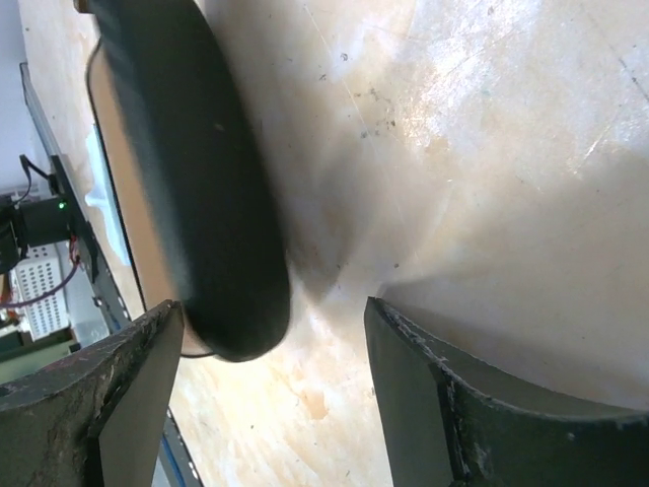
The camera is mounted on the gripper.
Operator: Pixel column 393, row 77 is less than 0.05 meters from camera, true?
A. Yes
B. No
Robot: B
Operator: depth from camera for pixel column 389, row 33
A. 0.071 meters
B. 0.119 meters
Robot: B
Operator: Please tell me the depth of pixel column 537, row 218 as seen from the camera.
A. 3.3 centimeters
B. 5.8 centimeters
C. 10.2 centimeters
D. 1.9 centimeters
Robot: C
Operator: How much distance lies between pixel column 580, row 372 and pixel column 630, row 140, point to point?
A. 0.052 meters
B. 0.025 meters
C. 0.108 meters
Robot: A
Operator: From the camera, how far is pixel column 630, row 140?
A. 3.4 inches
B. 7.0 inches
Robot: A
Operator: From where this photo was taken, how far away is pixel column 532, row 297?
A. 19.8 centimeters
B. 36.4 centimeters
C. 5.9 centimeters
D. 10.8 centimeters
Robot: D
